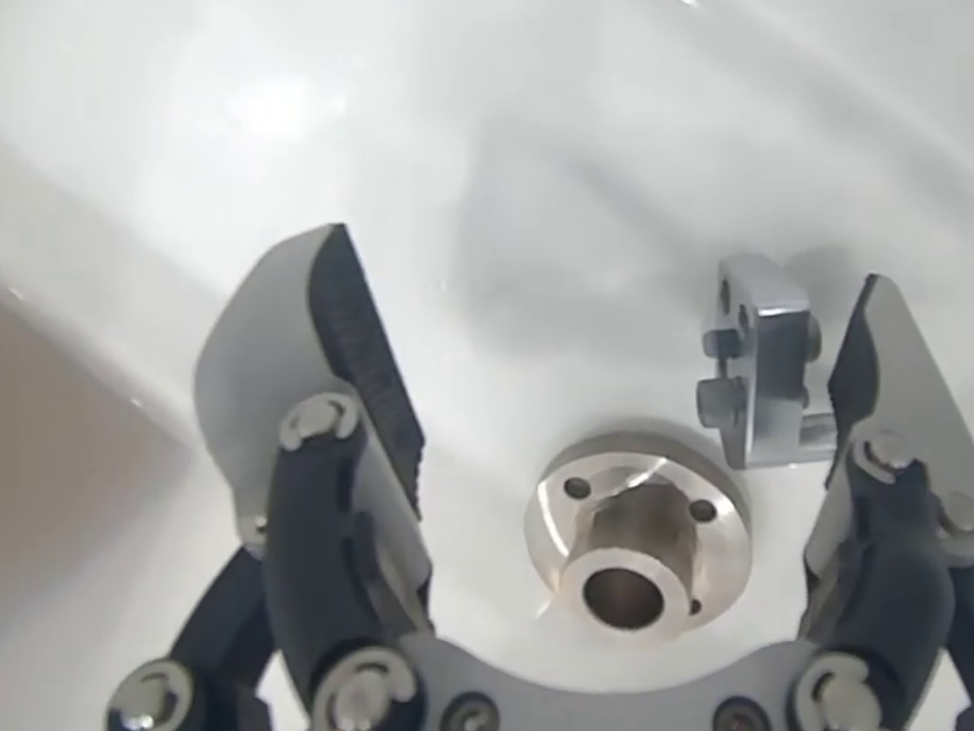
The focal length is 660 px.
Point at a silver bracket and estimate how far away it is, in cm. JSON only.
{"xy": [754, 375], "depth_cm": 11.7}
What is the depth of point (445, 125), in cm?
13.7
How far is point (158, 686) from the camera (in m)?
0.071
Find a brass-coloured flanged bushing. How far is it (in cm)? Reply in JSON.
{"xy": [638, 541], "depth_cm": 14.4}
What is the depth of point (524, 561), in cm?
17.5
